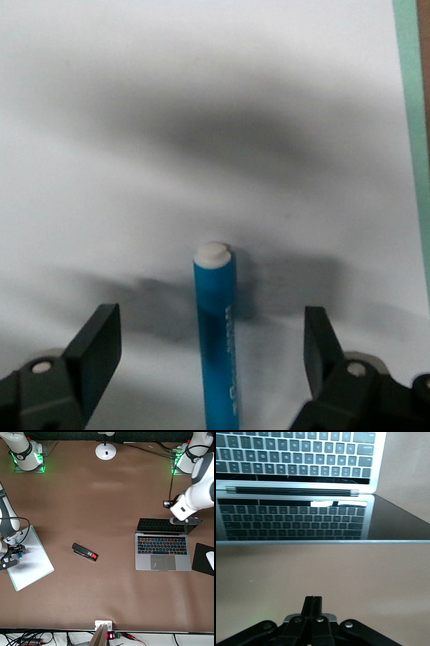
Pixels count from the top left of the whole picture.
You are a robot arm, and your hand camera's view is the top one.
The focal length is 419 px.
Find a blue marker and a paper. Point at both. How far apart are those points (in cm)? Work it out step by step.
Blue marker: at (217, 334), depth ≈ 17.4 cm
Paper: at (165, 76), depth ≈ 16.1 cm
Difference in the image plane ≈ 10.7 cm
Depth difference = 17.4 - 16.1 = 1.3 cm
Distance = √(difference in the image plane² + depth difference²) = √(10.7² + 1.3²) = 10.8 cm
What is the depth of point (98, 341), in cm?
13.1
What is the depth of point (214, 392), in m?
0.181
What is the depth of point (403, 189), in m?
0.169
